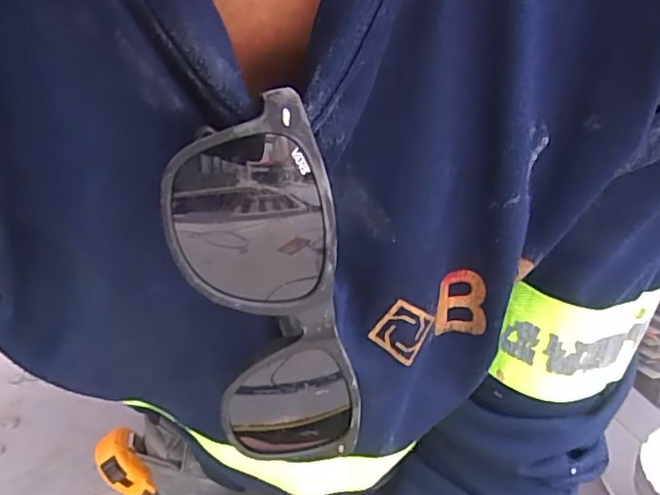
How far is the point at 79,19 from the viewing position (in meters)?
0.164

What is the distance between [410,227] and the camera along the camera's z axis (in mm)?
199

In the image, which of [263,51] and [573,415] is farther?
[573,415]

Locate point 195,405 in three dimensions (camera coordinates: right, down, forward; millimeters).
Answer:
(-56, 66, 245)

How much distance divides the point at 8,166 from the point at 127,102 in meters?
0.047

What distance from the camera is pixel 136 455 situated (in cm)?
53.6

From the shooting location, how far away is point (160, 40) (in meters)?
0.165

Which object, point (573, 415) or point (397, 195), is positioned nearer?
point (397, 195)

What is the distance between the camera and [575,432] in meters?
0.263

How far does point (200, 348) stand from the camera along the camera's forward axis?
22.5cm

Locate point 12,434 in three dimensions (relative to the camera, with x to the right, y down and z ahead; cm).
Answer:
(-36.6, 21.7, 68.7)

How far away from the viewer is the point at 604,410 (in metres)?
0.267

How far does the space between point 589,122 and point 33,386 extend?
79.3 cm

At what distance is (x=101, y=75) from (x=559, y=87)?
0.143 metres

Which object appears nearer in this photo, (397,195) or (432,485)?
(397,195)

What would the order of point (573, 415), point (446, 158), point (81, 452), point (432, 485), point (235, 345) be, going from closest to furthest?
point (446, 158) < point (235, 345) < point (573, 415) < point (432, 485) < point (81, 452)

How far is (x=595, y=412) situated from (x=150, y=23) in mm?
242

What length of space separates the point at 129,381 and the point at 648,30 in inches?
8.70

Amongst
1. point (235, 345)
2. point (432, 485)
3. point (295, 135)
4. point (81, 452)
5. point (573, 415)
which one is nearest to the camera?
point (295, 135)

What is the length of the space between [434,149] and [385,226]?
0.103 ft

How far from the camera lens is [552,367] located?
247 millimetres

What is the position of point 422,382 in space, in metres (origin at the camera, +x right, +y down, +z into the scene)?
(0.038, 0.055, 0.237)

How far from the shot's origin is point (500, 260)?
209 mm
